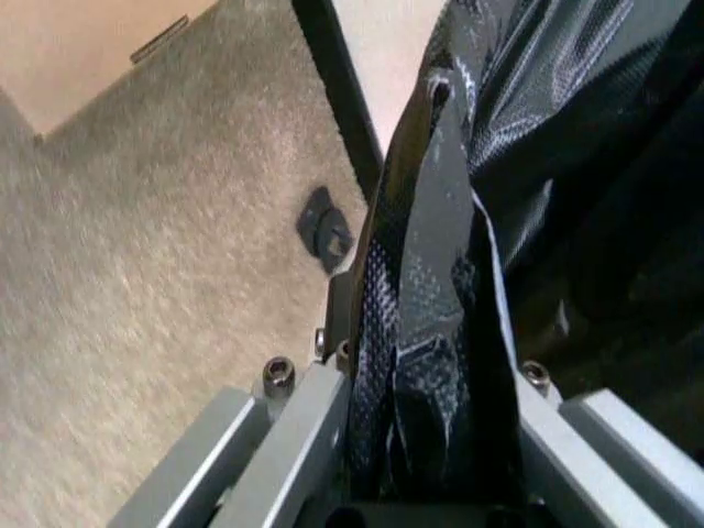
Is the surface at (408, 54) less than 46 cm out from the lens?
Yes.
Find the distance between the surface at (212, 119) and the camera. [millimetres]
328 mm or so.
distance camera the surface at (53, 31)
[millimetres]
Looks like 188 mm.
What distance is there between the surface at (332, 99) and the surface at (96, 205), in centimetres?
About 26.0 cm.
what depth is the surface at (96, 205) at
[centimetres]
About 26.9 cm from the camera.
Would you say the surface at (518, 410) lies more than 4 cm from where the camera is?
Yes.
